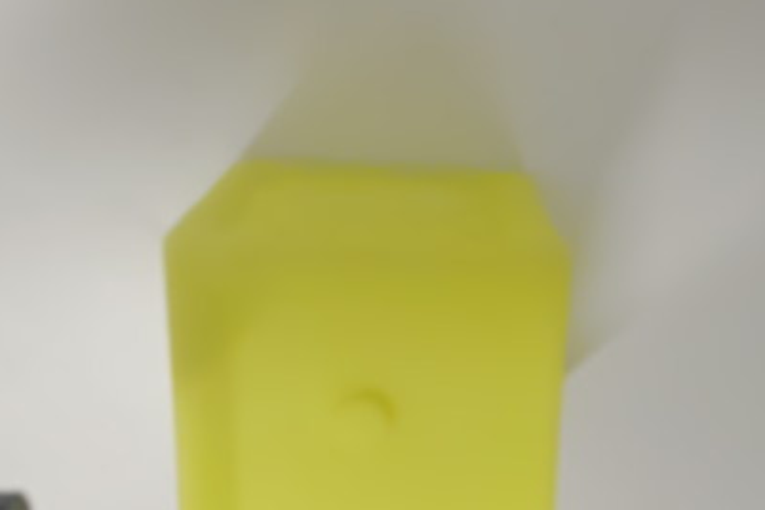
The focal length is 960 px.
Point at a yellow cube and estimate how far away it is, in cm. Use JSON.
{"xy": [370, 314], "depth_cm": 13.1}
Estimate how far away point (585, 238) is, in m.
0.181
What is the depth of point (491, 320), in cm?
13.0
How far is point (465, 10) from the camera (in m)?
0.169
